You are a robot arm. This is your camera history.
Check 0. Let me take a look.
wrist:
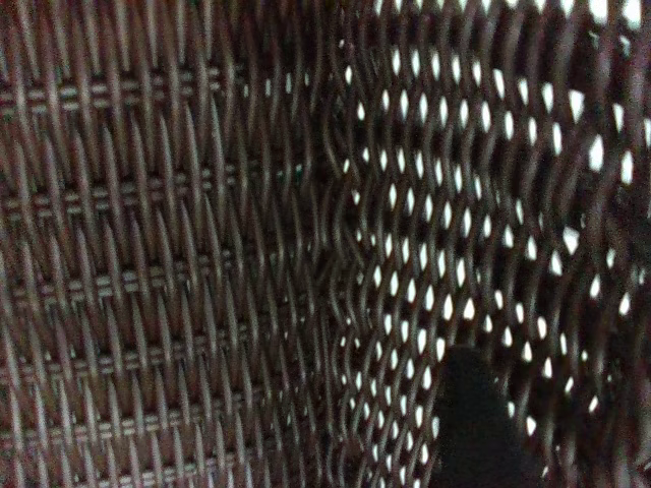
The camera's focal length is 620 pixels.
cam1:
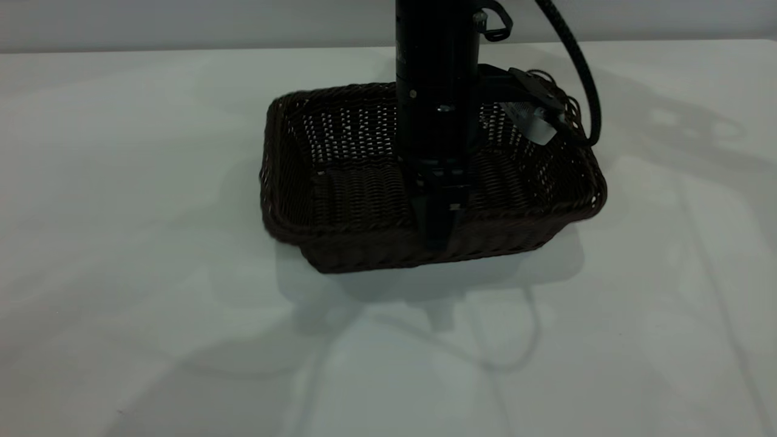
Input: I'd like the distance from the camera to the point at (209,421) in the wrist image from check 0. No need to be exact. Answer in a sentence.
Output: The point at (209,421) in the wrist image from check 0 is at a depth of 23 cm.
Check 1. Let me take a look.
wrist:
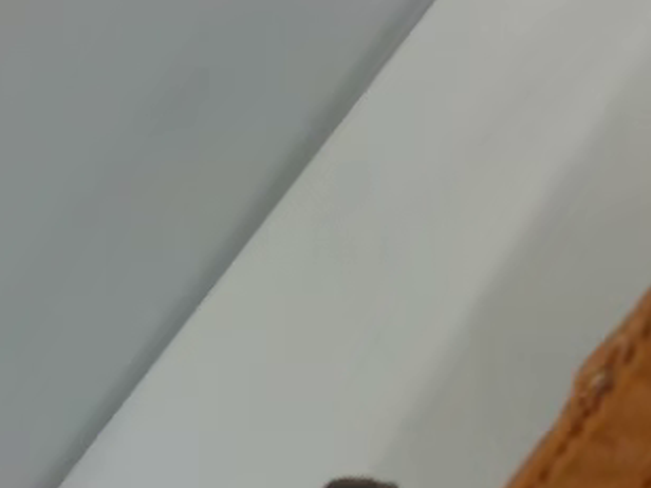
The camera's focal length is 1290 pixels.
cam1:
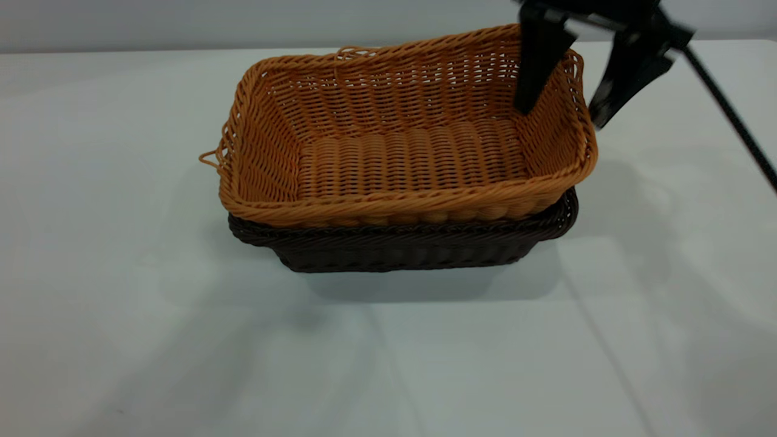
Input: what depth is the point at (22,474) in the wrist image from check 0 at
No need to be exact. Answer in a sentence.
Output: In camera coordinates, the point at (22,474) in the wrist image from check 0 has a depth of 22 cm.
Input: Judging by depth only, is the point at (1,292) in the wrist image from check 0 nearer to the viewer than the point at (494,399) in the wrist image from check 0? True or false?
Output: false
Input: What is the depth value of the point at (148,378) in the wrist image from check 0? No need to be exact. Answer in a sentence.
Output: The point at (148,378) in the wrist image from check 0 is at a depth of 22 cm.
